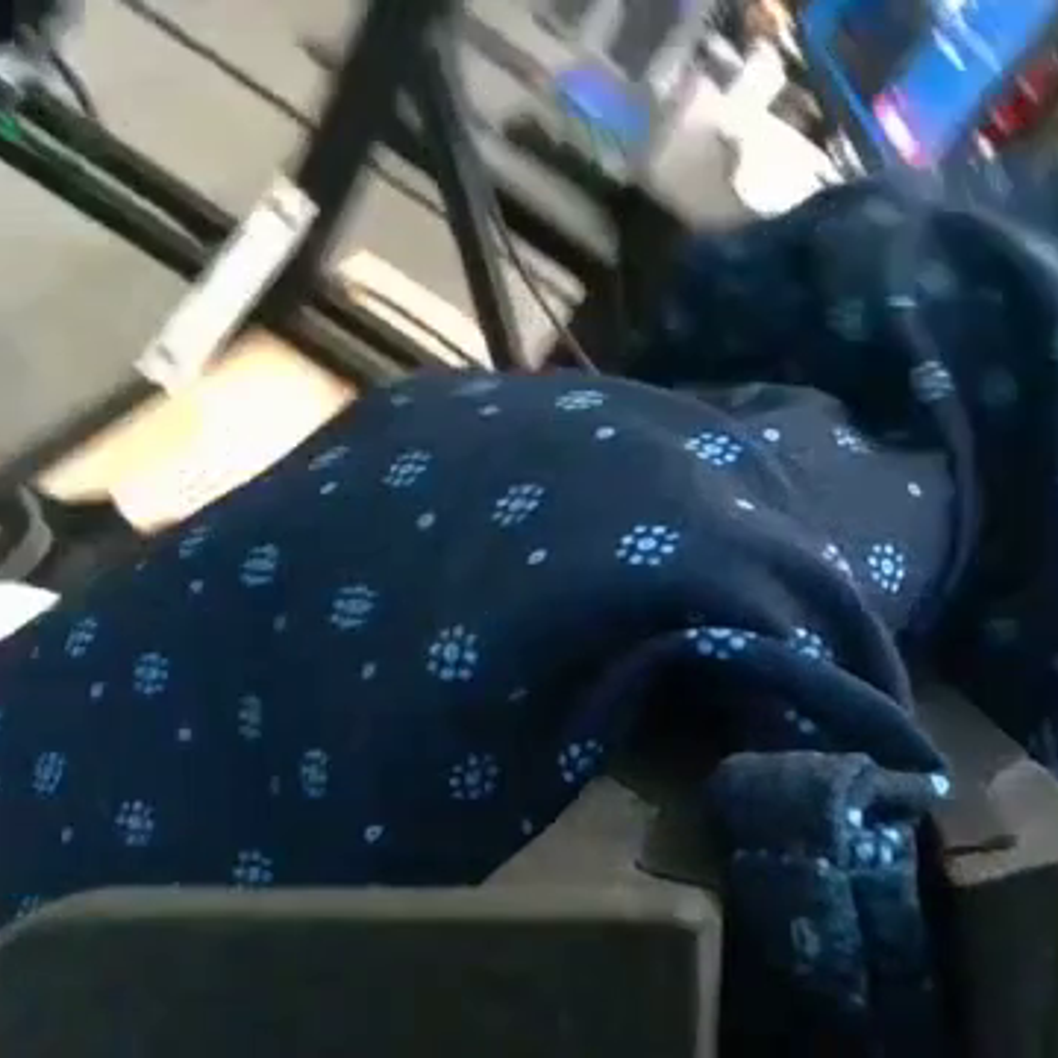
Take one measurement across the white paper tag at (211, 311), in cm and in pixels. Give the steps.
Real span ≈ 14.7 cm
Opposite edges: (158, 382), (302, 193)
Span in the image = √((302 - 158)² + (382 - 193)²) = 238 px
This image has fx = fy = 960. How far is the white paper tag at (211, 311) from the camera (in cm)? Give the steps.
Depth = focal length × real span / span in the image = 960 × 14.7 / 238 = 59.3 cm
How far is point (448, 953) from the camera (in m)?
0.04
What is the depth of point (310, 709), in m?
0.11
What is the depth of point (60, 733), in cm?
11.6
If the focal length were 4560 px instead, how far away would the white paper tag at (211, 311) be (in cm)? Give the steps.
Depth = focal length × real span / span in the image = 4560 × 14.7 / 238 = 281.6 cm
